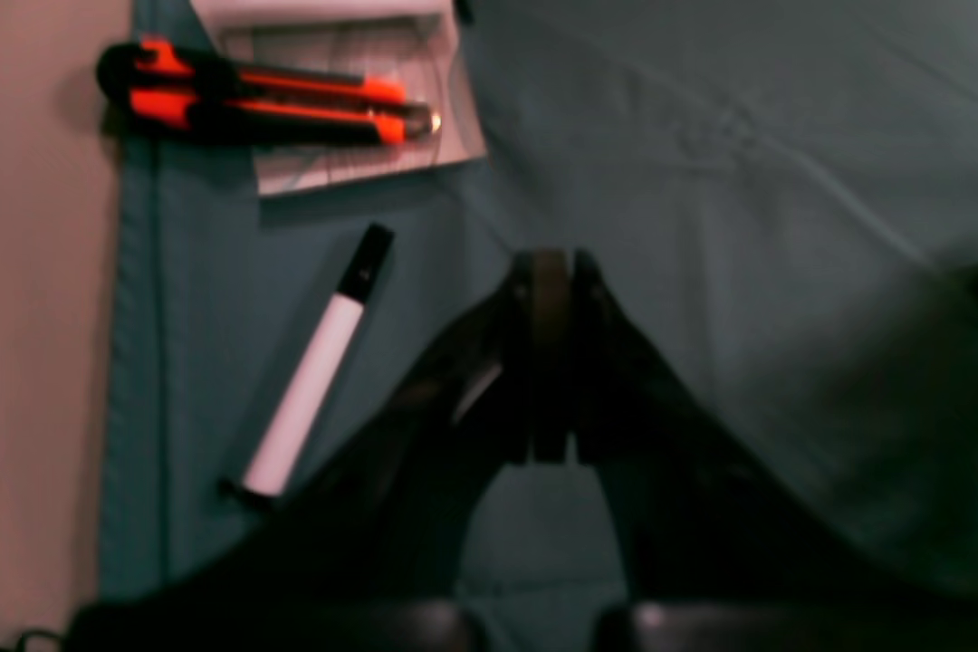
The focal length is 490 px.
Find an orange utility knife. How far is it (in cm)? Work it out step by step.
Pixel: (211, 98)
Edge pixels: (260, 143), (274, 68)
Size in the image = √((274 - 260)² + (143 - 68)²) = 76 px
Real size ≈ 3.7 cm
Distance from the camera = focal length · real size / size in the image = 490 · 3.7 / 76 = 23.9 cm
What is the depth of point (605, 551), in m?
0.253
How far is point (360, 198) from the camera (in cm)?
25.8
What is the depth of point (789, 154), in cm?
29.6
